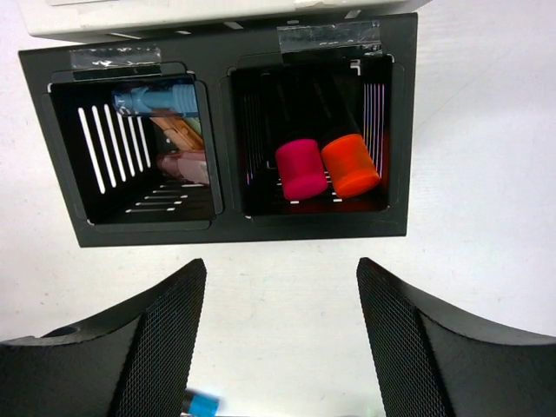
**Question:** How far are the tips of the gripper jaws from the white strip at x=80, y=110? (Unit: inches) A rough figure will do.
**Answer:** 6 in

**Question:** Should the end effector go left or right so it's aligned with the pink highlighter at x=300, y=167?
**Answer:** Right

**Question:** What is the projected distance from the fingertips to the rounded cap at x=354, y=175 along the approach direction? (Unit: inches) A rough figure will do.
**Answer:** 2 in

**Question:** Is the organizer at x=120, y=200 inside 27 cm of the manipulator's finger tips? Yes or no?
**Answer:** Yes

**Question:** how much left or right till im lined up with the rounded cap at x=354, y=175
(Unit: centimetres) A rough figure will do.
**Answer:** 4 cm right

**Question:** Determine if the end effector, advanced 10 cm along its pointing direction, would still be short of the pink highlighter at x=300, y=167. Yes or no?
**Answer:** No

